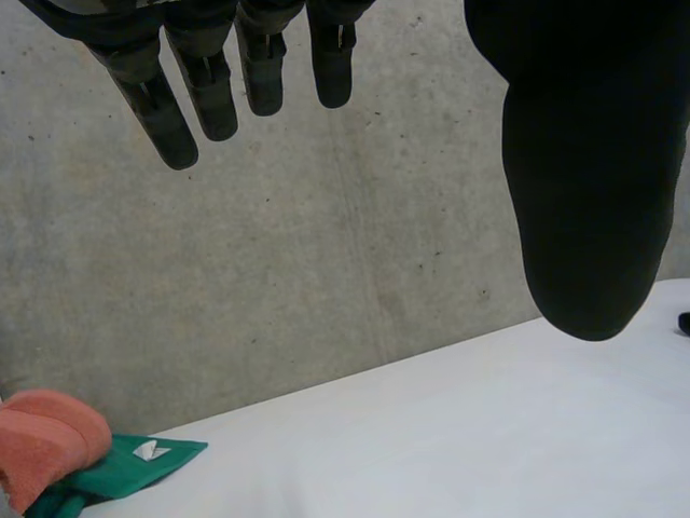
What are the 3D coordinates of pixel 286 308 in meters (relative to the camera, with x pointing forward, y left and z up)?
(0.697, 0.098, -0.075)

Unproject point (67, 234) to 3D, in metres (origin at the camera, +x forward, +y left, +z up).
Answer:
(0.614, 0.408, 0.041)

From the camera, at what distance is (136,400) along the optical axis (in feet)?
2.123

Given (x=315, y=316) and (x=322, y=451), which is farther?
(x=315, y=316)

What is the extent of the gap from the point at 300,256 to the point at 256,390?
0.230 m

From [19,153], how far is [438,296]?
68.5 cm

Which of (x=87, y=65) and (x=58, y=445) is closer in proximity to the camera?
(x=58, y=445)

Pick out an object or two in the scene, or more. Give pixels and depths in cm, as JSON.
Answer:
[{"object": "orange cloth", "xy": [42, 442], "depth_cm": 42.9}]

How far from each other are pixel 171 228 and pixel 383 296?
14.21 inches

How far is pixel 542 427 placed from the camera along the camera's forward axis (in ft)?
1.429

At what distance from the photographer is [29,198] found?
60.1 centimetres

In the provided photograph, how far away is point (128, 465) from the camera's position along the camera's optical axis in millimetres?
513

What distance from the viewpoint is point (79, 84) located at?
1.997 ft

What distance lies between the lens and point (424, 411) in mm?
532

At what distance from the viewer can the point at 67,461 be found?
436 mm

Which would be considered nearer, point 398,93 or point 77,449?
point 77,449

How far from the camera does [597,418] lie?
0.430 meters

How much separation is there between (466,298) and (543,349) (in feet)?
0.548
